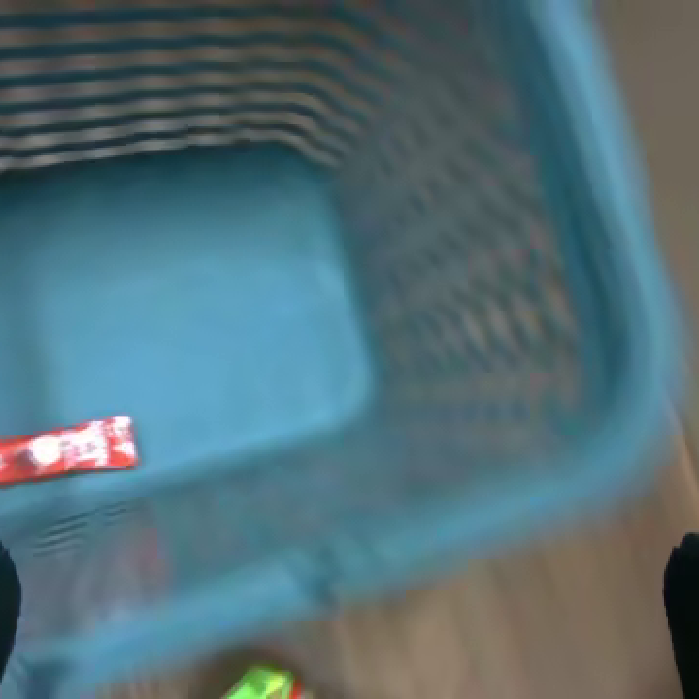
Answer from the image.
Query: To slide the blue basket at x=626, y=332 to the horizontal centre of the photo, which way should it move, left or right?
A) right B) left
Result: B
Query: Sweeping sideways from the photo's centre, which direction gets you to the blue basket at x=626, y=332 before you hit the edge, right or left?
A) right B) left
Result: A
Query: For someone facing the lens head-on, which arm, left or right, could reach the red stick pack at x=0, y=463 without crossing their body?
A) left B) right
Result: B
